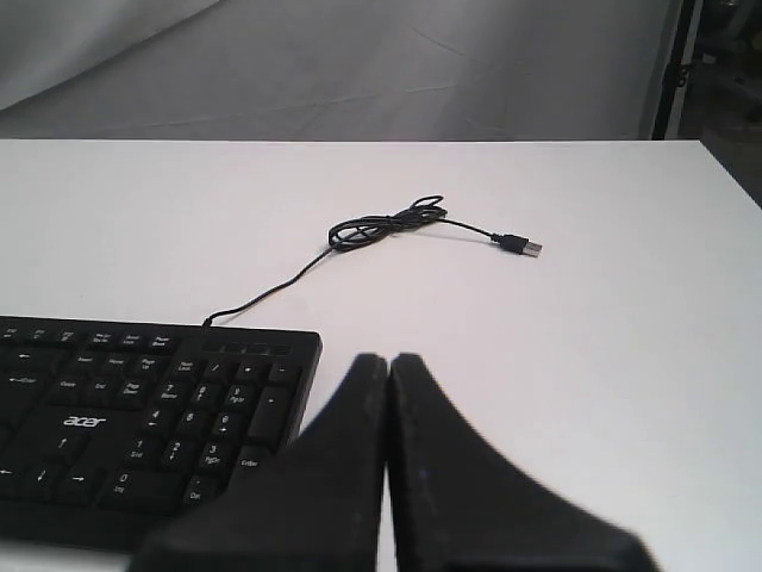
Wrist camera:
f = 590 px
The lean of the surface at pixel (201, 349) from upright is 85 degrees.
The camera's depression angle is 37 degrees.
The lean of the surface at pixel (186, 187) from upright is 90 degrees.
